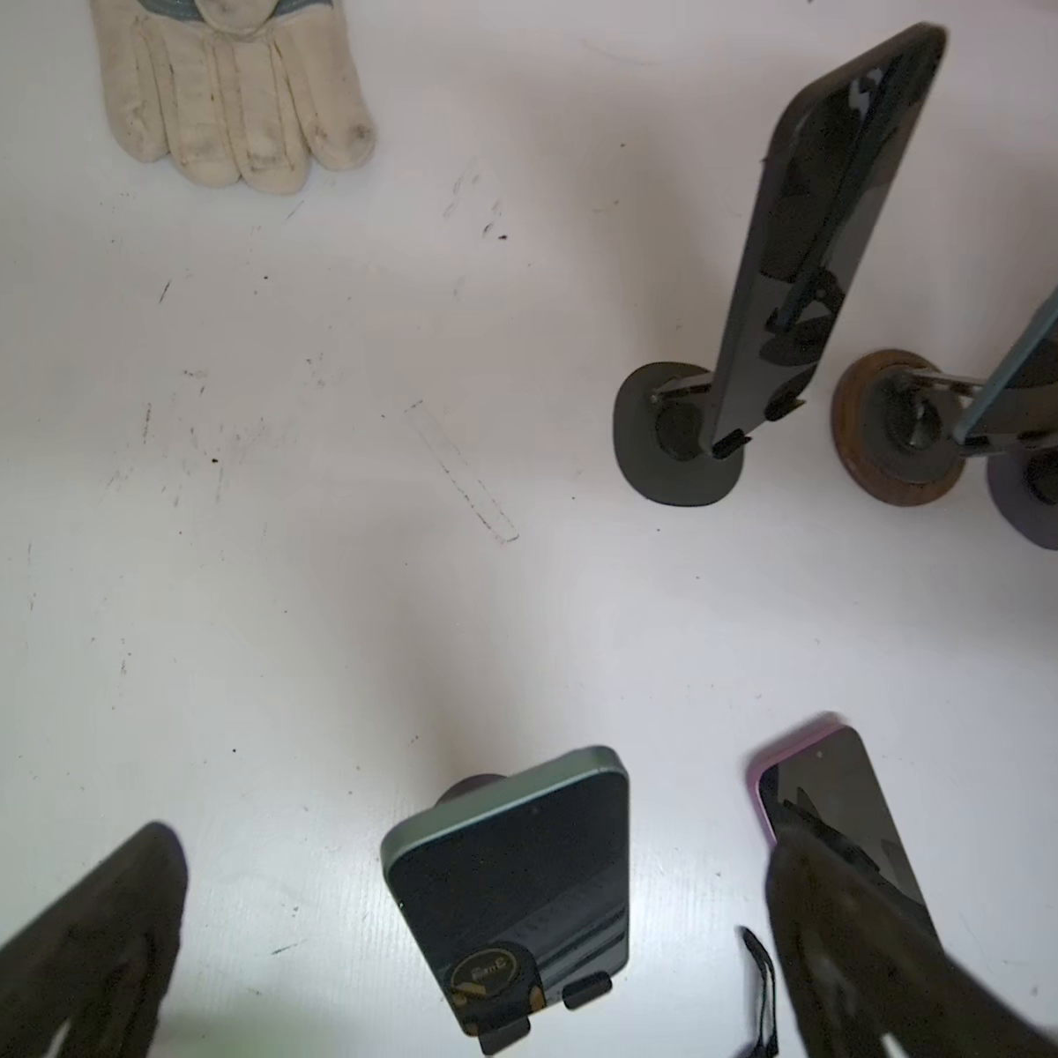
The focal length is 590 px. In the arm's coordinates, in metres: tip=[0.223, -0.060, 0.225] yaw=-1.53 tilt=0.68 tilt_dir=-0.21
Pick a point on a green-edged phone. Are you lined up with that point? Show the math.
Green-edged phone: pixel (510, 888)
Where the gripper would land if lowered vertically: (396, 713)
Gap right in the image ≈ 0.026 m
Gap up in the image ≈ -0.033 m
Image right, in the arm's axes = (cos(yaw), sin(yaw)) = (cos(-1.53), sin(-1.53)) = (0.041, -0.999)
Image up, in the arm's axes = (-sin(yaw), cos(yaw)) = (0.999, 0.041)
Move = gap right * image right + gap up * image up = 0.026 * (0.041, -0.999) + (-0.033) * (0.999, 0.041) = (-0.032, -0.027) m
New position = tip + move = (0.223, -0.060) + (-0.032, -0.027) = (0.191, -0.087) m
Distance to move = sqrt((-0.032)^2 + (-0.027)^2) = 0.042 m
Lined up (within 0.02 m)? 0.042 >= 0.02, so no
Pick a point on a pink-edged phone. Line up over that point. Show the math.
Pink-edged phone: pixel (833, 795)
Where the gripper would land if lowered vertically: (396, 713)
Gap right in the image ≈ 0.236 m
Gap up in the image ≈ -0.045 m
Image right, in the arm's axes = (cos(yaw), sin(yaw)) = (cos(-1.53), sin(-1.53)) = (0.041, -0.999)
Image up, in the arm's axes = (-sin(yaw), cos(yaw)) = (0.999, 0.041)
Move = gap right * image right + gap up * image up = 0.236 * (0.041, -0.999) + (-0.045) * (0.999, 0.041) = (-0.035, -0.238) m
New position = tip + move = (0.223, -0.060) + (-0.035, -0.238) = (0.188, -0.298) m
Distance to move = sqrt((-0.035)^2 + (-0.238)^2) = 0.241 m
Lined up before moving (within 0.02 m)? 0.241 >= 0.02, so no
